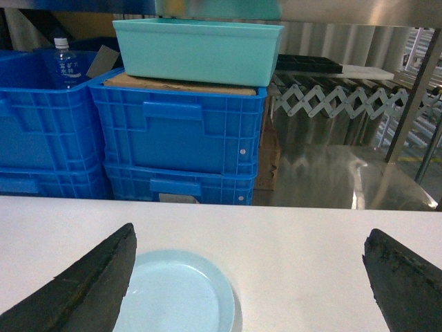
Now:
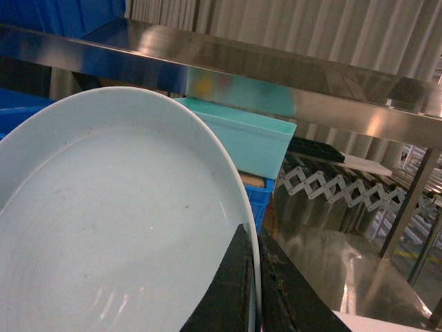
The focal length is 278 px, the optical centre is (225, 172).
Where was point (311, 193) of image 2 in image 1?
[310, 110]
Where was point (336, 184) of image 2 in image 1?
[336, 97]
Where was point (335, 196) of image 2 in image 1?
[336, 109]
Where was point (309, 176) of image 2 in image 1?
[306, 93]
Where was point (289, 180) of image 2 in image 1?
[287, 100]
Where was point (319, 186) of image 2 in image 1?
[318, 102]
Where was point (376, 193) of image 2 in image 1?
[378, 99]
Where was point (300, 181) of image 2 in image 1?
[297, 100]
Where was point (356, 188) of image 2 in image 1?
[357, 97]
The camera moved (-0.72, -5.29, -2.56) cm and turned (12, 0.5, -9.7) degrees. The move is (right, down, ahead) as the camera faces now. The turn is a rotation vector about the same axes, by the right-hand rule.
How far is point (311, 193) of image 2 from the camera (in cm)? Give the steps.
Same point in image 1: (310, 110)
Lens distortion: small
Corrected for the turn = (310, 110) rotated by (-12, -0.5, 9.7) degrees = (310, 184)
Shift in y = 184 − 193 = -9 px, too small to triangulate
Estimated depth ≈ 152.5 cm
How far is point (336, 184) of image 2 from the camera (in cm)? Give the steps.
Same point in image 1: (336, 97)
Lens distortion: small
Corrected for the turn = (336, 97) rotated by (-12, -0.5, 9.7) degrees = (336, 176)
Shift in y = 176 − 184 = -8 px, too small to triangulate
Estimated depth ≈ 153.2 cm
